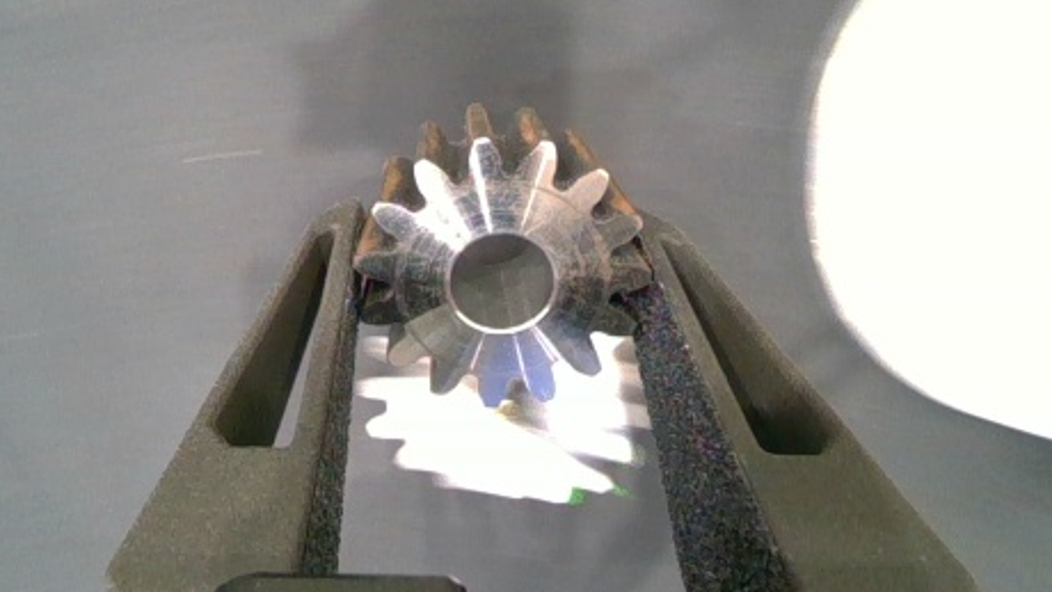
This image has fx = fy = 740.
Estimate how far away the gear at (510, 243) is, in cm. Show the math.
Actual span ≈ 3.3 cm
Opposite edges: (432, 361), (557, 173)
Apparent span = sqrt((557 - 432)^2 + (361 - 173)^2) = 226 px
Distance = focal length * actual span / apparent span = 740 * 3.3 / 226 = 10.8 cm
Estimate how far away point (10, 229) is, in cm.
17.2
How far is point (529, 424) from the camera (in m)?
0.18
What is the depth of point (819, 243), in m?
0.17
